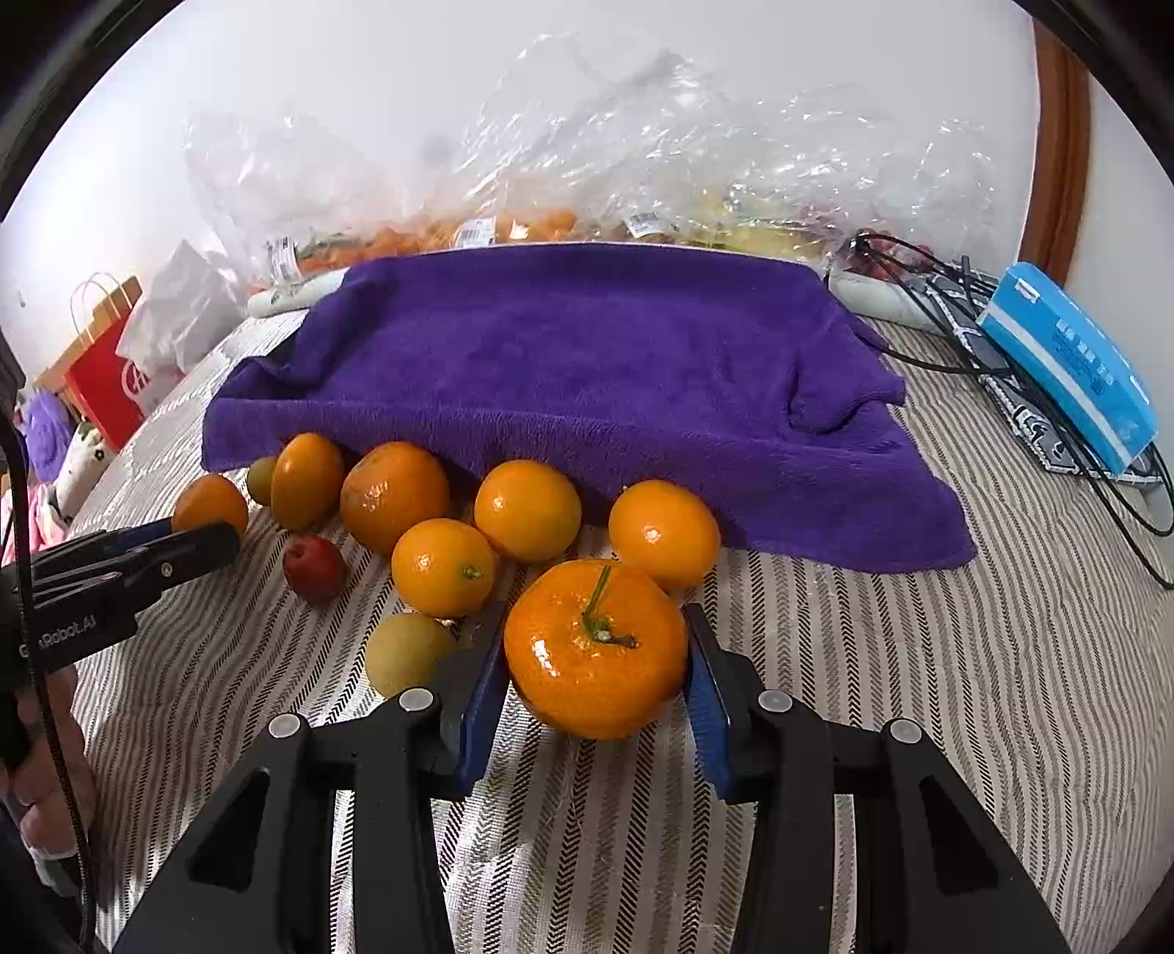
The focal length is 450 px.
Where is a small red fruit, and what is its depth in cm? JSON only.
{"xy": [315, 568], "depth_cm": 13.6}
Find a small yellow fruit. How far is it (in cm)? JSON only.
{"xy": [405, 647], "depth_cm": 11.2}
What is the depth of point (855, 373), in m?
0.164
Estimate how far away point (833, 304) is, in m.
0.212
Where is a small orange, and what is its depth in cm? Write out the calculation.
Location: (662, 528)
Edges: (616, 500), (713, 564)
Size in the image = sqrt((713 - 616)^2 + (564 - 500)^2) = 116 px
Real size ≈ 3.5 cm
Depth = focal length * real size / size in the image = 450 * 3.5 / 116 = 13.6 cm
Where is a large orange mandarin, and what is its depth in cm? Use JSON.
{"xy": [596, 671], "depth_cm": 8.7}
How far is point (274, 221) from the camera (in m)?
0.305
